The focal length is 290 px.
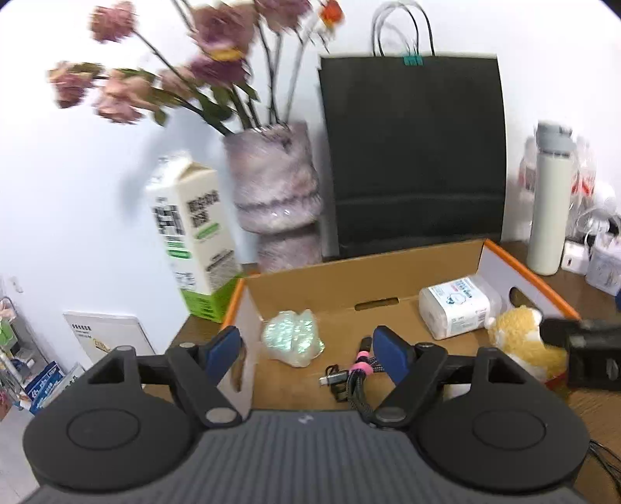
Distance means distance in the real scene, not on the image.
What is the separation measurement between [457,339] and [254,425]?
11.34 inches

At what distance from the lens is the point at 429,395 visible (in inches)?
2.70

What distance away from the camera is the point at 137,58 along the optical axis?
0.388 m

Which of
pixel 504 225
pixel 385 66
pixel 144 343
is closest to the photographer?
pixel 385 66

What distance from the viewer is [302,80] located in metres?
0.397

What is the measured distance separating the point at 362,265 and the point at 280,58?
1.140ft

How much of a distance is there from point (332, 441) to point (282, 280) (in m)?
0.300

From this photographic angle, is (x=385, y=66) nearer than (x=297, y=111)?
Yes

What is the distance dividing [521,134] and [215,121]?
0.517 meters

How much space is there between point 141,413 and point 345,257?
0.374 metres

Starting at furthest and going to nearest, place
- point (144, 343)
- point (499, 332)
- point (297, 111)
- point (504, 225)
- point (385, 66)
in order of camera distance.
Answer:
point (144, 343) > point (504, 225) > point (297, 111) > point (385, 66) > point (499, 332)

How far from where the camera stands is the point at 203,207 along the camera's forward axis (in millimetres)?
335

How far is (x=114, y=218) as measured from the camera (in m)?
0.566

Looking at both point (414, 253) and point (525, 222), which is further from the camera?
point (525, 222)

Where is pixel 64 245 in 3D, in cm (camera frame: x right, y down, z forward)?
(-71.3, -4.3, 62.6)

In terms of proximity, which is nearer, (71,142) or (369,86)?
(369,86)

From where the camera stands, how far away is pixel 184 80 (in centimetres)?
30.5

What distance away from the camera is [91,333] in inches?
30.59

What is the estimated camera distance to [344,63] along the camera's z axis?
1.008 feet

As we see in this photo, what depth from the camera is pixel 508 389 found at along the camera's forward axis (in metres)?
0.059

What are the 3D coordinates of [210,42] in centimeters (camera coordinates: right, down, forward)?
(-9.6, -21.6, 21.5)

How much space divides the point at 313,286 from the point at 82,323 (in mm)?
907

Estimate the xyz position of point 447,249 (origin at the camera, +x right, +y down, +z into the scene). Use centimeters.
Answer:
(17.8, -1.3, 33.9)
